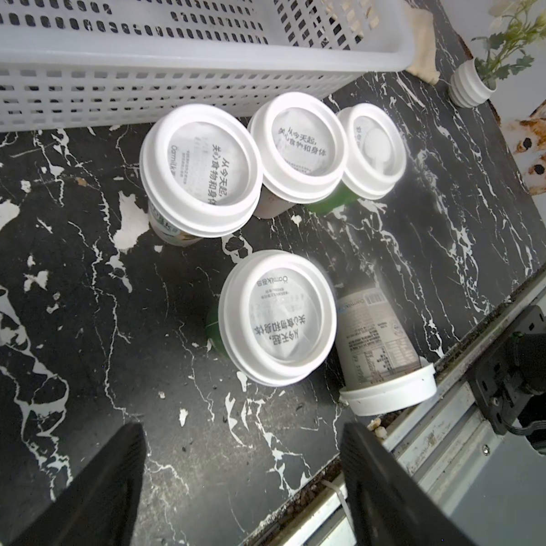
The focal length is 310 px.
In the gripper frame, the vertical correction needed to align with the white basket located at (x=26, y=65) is 100 millimetres up.
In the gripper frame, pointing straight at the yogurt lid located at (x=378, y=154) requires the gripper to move up.
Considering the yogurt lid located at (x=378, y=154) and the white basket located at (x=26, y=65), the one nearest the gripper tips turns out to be the white basket.
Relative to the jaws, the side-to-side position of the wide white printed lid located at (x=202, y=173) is 25 millimetres to the left.
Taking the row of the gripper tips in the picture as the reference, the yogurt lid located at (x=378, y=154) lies above it.
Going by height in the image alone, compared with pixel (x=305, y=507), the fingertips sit higher.
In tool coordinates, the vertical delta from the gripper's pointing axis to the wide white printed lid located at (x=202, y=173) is 53 millimetres up.
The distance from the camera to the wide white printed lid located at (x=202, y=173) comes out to 175 millimetres.
